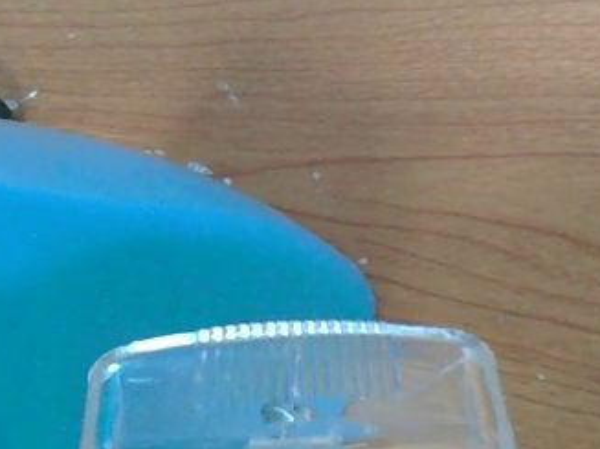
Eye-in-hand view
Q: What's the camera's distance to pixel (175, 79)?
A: approx. 22.7 cm
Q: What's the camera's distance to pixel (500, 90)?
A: approx. 18.8 cm
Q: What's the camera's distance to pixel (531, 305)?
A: approx. 16.9 cm
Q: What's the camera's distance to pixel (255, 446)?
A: approx. 7.6 cm
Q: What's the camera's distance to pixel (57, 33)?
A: approx. 25.1 cm
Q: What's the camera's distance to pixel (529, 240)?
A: approx. 17.4 cm
